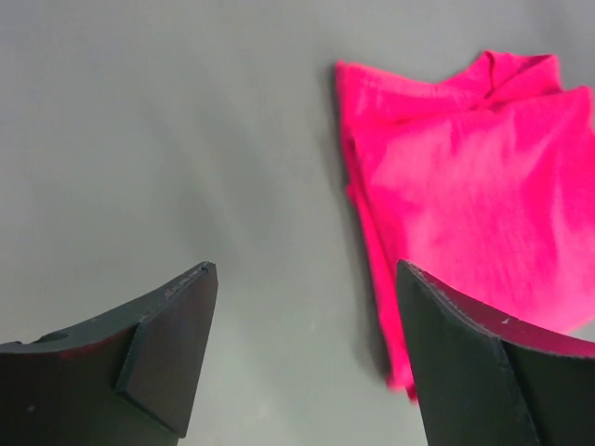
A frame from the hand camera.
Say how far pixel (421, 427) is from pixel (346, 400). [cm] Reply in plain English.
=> As the crow flies, pixel (421, 427) to pixel (346, 400) is 7.4 centimetres.
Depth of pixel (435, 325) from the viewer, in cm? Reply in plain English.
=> Pixel (435, 325) lies at roughly 10.2 centimetres from the camera.
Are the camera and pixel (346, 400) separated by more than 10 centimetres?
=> yes
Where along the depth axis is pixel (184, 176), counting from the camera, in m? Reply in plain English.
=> Pixel (184, 176) lies at roughly 0.222 metres from the camera.
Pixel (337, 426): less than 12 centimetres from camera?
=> no
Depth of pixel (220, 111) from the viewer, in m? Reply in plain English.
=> Pixel (220, 111) has a depth from the camera of 0.232 metres.
